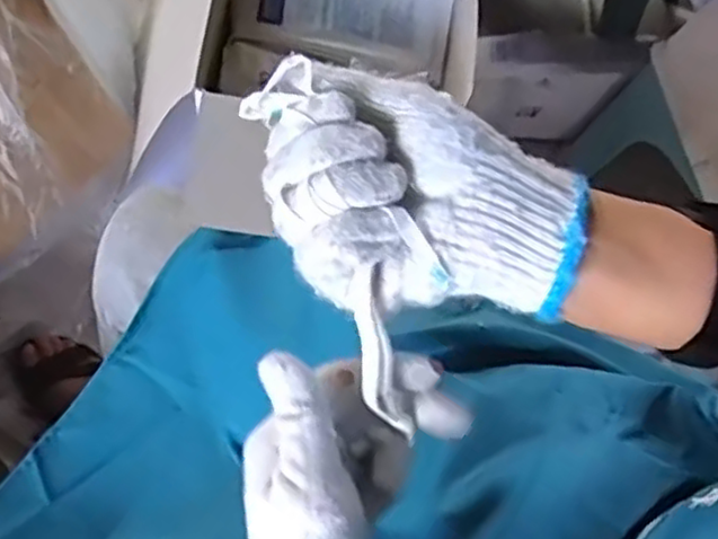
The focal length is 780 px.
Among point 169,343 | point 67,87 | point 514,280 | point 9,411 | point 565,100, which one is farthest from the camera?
point 565,100

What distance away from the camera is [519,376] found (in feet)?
1.55

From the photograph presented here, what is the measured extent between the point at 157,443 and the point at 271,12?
0.39m

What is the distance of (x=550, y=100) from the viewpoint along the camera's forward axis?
110.3cm

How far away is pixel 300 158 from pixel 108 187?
417 mm

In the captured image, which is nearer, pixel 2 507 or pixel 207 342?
pixel 2 507

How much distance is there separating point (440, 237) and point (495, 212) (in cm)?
2.5

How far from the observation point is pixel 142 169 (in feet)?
2.32

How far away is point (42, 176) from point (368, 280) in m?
0.41

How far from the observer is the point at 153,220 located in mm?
566

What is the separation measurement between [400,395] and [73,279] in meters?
0.44

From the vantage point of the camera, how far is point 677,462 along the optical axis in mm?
393

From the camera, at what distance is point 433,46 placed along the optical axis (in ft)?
2.37

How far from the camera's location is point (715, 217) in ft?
1.17

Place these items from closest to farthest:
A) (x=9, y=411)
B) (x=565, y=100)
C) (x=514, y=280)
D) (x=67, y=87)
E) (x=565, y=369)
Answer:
(x=514, y=280)
(x=565, y=369)
(x=67, y=87)
(x=9, y=411)
(x=565, y=100)

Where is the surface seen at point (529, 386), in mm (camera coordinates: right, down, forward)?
(100, 69, 463)

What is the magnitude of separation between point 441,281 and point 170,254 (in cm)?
28.3

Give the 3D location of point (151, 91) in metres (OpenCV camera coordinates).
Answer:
(-0.185, -0.158, 0.685)

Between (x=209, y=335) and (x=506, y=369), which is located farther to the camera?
(x=209, y=335)

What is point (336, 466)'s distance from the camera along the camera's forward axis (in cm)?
31.9

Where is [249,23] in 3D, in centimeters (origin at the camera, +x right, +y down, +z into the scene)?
(-9.7, -21.8, 68.4)

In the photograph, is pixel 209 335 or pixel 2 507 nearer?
pixel 2 507

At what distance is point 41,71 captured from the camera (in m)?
0.60
